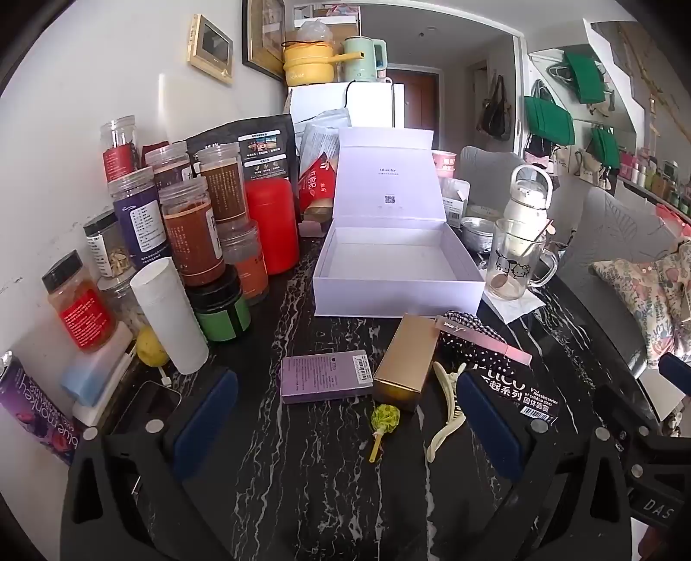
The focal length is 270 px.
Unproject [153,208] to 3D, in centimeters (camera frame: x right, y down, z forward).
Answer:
(-21.1, -9.3, 22.8)

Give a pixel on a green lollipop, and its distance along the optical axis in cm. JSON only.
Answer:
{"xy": [382, 421], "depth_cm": 20.0}

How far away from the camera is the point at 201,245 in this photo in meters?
0.257

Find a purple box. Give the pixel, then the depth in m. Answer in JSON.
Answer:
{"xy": [326, 376], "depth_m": 0.251}

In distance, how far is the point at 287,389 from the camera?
0.239m

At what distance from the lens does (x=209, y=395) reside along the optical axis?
7.8cm

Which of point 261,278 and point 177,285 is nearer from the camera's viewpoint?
point 177,285

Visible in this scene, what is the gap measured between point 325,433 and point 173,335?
0.606ft

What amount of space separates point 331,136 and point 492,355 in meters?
0.633

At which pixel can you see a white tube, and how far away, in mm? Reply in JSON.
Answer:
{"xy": [171, 315], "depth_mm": 228}

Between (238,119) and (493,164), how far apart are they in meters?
0.870

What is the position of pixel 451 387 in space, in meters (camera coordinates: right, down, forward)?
(0.104, 0.091, 0.229)

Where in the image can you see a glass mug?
(512, 259)

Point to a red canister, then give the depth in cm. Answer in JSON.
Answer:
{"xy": [272, 225], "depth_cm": 39.0}

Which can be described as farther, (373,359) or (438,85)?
(438,85)

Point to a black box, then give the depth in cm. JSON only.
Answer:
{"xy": [523, 395], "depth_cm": 20.5}

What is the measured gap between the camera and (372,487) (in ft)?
0.558

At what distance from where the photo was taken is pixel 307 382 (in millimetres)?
245

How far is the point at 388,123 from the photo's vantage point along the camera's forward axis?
0.986 metres

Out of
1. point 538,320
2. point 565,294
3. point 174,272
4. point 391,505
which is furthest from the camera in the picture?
point 565,294

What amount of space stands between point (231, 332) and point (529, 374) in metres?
0.363

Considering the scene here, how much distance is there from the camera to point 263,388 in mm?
256

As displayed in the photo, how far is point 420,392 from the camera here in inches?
8.13
